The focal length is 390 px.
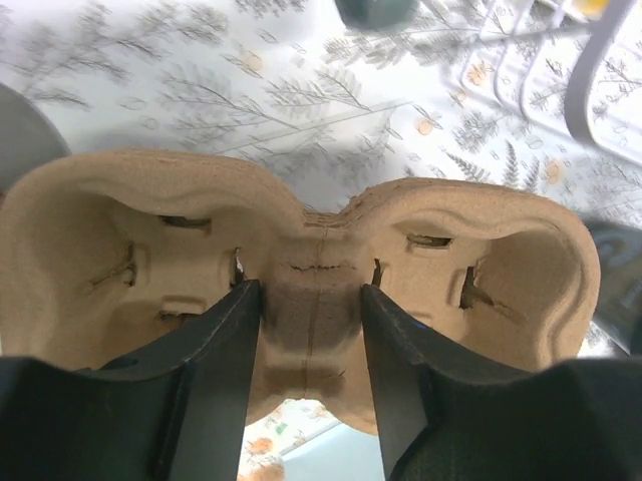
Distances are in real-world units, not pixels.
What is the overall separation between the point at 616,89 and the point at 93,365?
340mm

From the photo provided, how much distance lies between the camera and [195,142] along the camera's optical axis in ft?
0.701

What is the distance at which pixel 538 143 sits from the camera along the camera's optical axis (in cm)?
26.1

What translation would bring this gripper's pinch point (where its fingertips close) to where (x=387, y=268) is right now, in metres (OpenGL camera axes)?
(0.035, 0.007, -0.028)

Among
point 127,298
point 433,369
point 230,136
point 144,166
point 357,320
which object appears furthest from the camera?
point 230,136

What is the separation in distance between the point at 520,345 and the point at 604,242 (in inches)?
6.37

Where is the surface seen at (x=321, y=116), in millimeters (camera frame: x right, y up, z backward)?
(5, 72, -222)

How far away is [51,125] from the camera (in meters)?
0.195

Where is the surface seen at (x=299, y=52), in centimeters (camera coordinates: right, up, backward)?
(-0.7, 10.1, -20.6)

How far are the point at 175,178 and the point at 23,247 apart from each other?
0.183ft

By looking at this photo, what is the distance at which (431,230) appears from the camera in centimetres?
14.9

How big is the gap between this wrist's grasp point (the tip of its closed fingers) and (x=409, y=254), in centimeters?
5.5

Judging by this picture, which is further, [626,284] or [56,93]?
[626,284]

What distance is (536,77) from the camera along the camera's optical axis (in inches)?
9.47

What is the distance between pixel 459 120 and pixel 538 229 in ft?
0.405

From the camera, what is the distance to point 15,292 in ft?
0.422

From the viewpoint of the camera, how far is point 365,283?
148 mm

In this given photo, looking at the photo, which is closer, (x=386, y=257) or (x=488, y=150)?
(x=386, y=257)

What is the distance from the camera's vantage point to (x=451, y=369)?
0.070m

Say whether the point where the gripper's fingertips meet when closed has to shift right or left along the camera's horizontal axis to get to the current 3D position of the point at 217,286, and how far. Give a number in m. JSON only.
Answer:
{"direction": "left", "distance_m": 0.041}

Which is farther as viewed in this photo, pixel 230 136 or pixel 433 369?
pixel 230 136

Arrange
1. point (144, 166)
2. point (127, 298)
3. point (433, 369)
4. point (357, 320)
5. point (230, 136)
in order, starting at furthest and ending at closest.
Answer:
point (230, 136), point (127, 298), point (357, 320), point (144, 166), point (433, 369)

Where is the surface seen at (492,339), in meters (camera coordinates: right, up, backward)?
(0.080, -0.043, -0.176)

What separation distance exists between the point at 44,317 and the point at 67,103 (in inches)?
4.52

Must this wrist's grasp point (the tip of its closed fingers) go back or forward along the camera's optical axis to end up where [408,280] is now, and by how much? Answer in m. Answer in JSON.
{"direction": "forward", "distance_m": 0.034}

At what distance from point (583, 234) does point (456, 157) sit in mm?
124

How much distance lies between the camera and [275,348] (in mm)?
147
